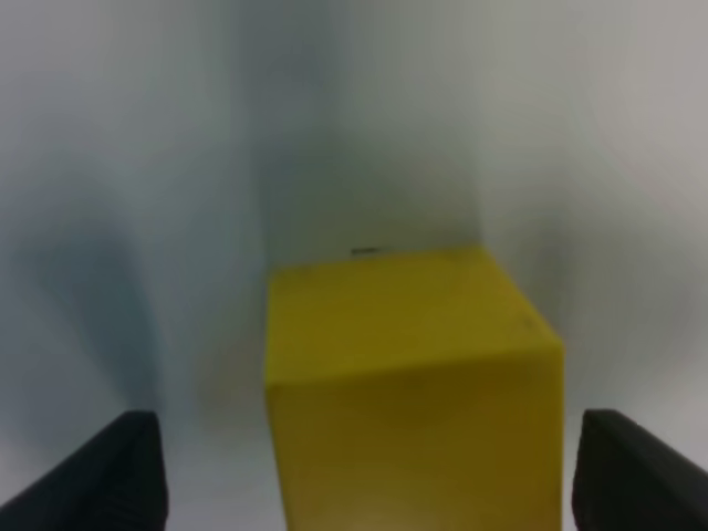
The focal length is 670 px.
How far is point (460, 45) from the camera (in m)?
0.11
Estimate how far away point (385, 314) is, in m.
0.11
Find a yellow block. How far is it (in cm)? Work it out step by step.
Position in the image: (414, 370)
Endpoints: (267, 389), (561, 389)
Span in pixels = 561 - 267 = 294 px
Real span: about 4.1 cm
Distance from the camera = focal length * real span / span in pixels = 670 * 4.1 / 294 = 9.3 cm
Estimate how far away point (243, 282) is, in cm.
12.4
